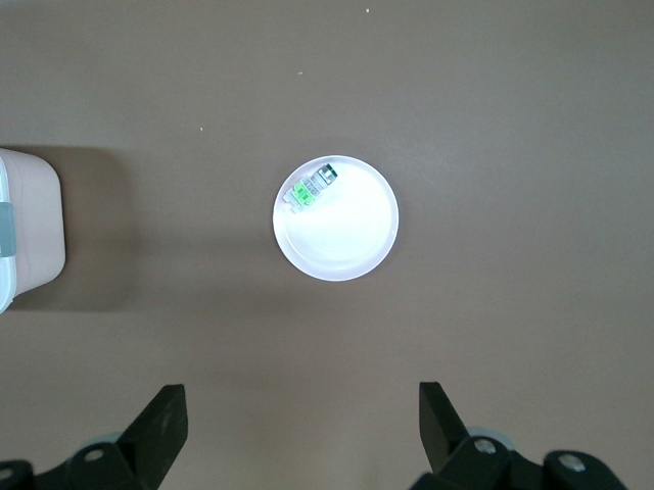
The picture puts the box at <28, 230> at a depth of 20.2 inches.
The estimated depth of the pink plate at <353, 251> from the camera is 23.6 inches.
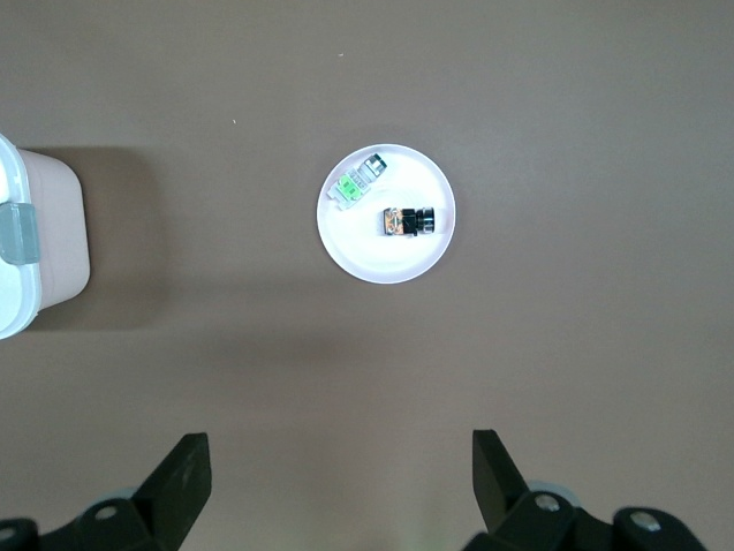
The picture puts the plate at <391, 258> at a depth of 24.3 inches.
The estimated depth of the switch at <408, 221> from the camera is 23.2 inches.
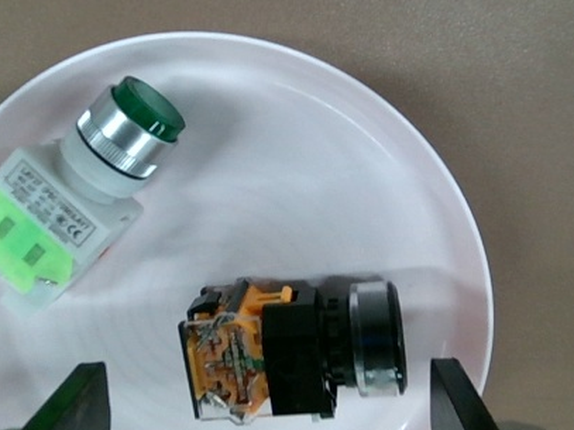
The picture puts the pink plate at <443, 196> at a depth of 6.7 inches.
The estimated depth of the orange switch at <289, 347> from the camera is 6.6 inches.
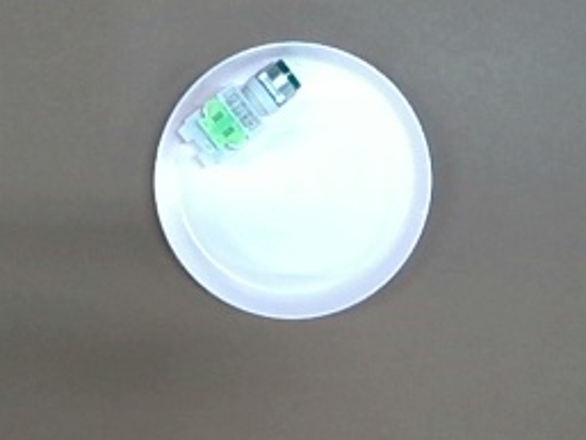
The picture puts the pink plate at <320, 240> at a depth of 23.9 inches.
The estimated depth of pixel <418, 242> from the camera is 24.1 inches.
